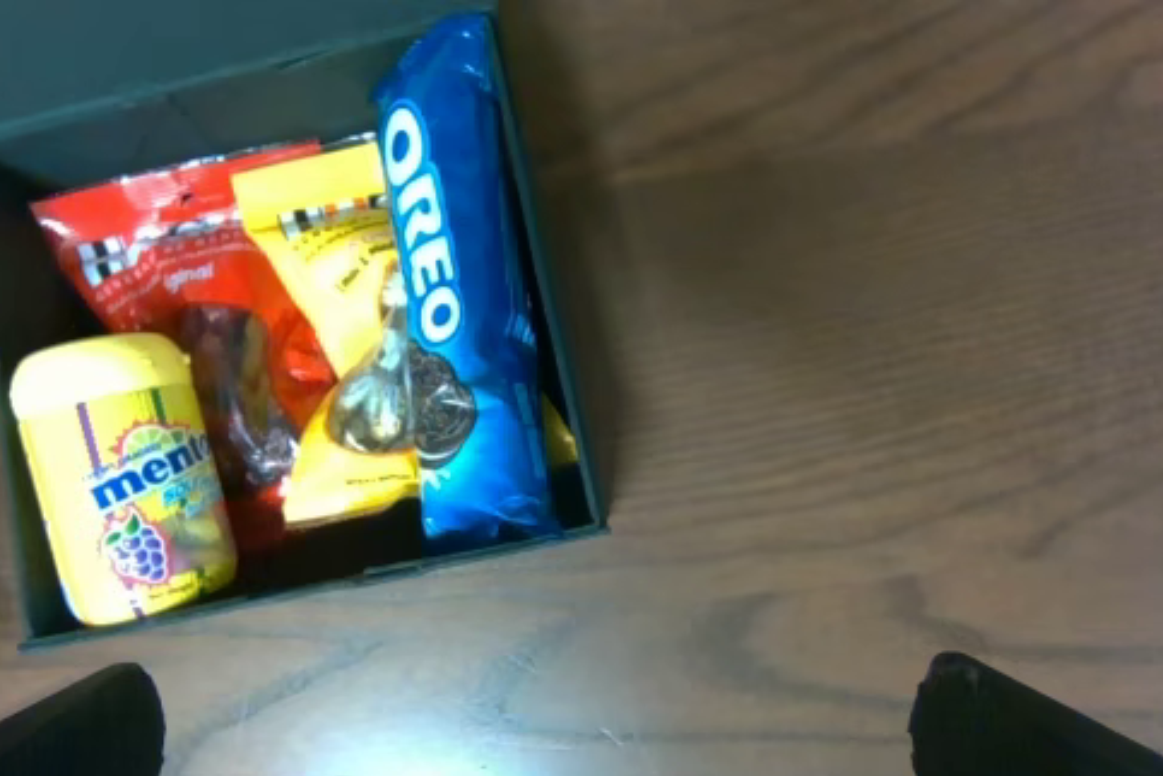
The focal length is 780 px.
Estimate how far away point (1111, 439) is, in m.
0.307
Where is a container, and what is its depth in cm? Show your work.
Pixel: (107, 406)
Opposite edges: (88, 340), (160, 610)
Size in the image = √((160 - 88)² + (610 - 340)²) = 279 px
Actual size ≈ 8.9 cm
Distance from the camera = focal length · actual size / size in the image = 780 · 8.9 / 279 = 24.9 cm
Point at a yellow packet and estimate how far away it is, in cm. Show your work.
Pixel: (309, 201)
Opposite edges: (306, 159), (362, 513)
Size in the image = √((362 - 306)² + (513 - 159)²) = 358 px
Actual size ≈ 14.2 cm
Distance from the camera = focal length · actual size / size in the image = 780 · 14.2 / 358 = 30.9 cm
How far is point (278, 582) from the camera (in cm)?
28.2
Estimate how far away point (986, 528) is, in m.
0.308
